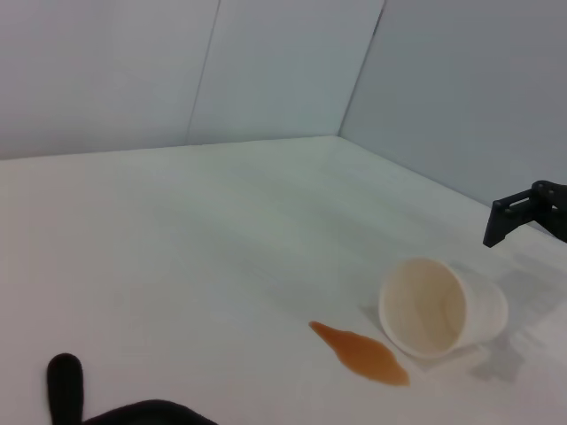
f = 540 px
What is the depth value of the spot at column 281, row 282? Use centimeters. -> Approximately 42.8 centimeters
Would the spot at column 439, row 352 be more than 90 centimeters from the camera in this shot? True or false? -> False
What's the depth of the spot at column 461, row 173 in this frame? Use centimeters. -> Approximately 88.4 centimeters
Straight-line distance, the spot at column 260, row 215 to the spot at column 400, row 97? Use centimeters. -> Approximately 48.1 centimeters
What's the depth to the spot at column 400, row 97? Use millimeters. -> Approximately 911 millimeters
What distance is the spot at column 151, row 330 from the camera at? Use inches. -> Approximately 12.7 inches
